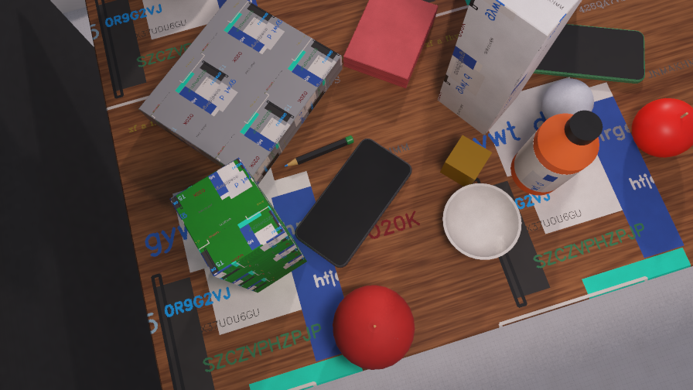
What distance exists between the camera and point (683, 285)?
1.480 metres

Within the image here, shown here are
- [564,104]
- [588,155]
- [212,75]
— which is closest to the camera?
[588,155]

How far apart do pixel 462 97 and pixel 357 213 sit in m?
0.178

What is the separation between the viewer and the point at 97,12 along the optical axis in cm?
68.2

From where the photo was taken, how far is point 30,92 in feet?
2.486

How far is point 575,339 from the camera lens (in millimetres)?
1450

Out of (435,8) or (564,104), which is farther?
(435,8)

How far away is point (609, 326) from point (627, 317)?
0.188 ft

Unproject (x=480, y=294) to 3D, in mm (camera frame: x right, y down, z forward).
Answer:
(149, 111, 578)

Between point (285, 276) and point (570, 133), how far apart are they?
13.10 inches

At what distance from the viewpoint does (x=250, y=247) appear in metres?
0.411

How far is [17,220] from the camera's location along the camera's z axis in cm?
63.2

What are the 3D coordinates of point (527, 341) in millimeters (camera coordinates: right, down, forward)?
(505, 410, 1451)

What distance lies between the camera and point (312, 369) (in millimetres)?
562

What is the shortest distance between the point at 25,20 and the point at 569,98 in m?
0.800

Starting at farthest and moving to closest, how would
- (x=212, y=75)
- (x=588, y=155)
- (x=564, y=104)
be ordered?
(x=212, y=75)
(x=564, y=104)
(x=588, y=155)

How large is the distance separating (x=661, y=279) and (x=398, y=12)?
127.7 cm

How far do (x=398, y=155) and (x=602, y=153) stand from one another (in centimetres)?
24.2

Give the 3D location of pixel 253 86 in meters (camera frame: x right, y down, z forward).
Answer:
(-0.110, -0.128, 0.612)

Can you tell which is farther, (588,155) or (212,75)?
(212,75)

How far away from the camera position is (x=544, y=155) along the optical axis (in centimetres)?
51.5

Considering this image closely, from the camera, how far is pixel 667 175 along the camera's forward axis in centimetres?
60.7

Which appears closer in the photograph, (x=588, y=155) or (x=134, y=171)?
(x=588, y=155)
